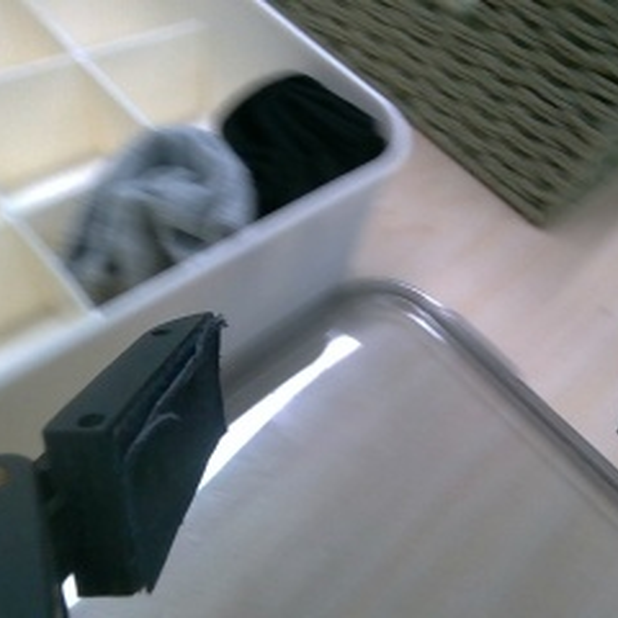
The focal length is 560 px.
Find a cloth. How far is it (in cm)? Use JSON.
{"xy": [171, 196], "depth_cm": 15.5}
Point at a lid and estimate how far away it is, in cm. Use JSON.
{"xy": [405, 495], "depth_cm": 20.1}
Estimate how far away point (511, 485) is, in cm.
21.2
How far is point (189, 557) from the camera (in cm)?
17.4
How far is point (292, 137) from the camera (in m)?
0.191
